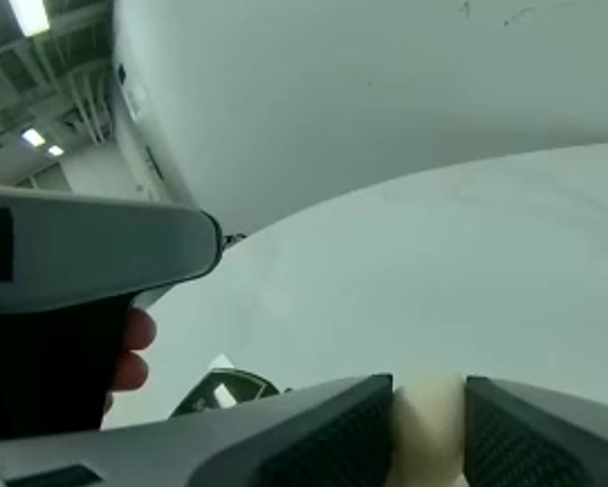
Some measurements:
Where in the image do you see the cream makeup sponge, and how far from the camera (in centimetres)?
420,485, 9.9 cm
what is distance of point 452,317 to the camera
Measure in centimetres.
Around 20.2 cm.
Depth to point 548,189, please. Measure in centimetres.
Around 26.5 cm.
